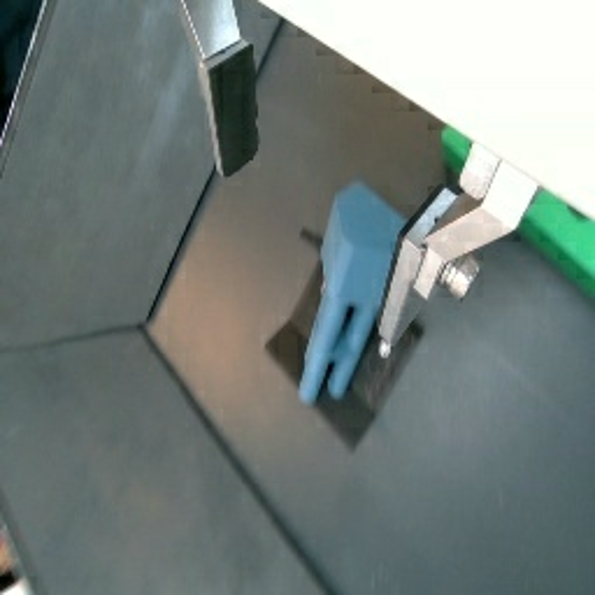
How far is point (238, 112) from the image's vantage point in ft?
0.491

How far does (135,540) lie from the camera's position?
1.254ft

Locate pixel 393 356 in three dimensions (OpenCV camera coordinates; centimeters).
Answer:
(10.1, 4.4, 35.6)

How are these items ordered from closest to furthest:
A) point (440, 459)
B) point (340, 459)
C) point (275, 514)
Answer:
point (440, 459) → point (340, 459) → point (275, 514)

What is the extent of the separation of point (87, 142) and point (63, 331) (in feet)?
0.626

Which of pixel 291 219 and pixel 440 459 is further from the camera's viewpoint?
pixel 291 219

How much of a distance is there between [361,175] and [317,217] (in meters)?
0.057

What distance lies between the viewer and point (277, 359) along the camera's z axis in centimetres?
37.5

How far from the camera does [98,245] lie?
455mm

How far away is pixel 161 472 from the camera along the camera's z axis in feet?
1.365

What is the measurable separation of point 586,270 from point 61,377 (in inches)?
21.79

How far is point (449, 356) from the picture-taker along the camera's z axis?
13.38 inches

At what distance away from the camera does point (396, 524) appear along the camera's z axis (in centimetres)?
35.6

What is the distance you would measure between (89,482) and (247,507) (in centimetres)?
17.9

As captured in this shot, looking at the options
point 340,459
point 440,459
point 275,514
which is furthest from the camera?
point 275,514

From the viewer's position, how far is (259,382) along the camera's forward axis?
1.396 feet

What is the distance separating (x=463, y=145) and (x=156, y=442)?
1.310ft

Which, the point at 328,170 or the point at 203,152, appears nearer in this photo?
the point at 328,170

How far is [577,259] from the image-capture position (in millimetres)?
261

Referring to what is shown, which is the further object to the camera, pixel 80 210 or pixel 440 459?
pixel 80 210

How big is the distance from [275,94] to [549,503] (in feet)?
1.342

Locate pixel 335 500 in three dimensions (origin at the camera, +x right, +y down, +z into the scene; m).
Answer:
(0.048, 0.162, 0.383)

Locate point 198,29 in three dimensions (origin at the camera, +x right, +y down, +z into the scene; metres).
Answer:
(-0.034, -0.074, 0.131)
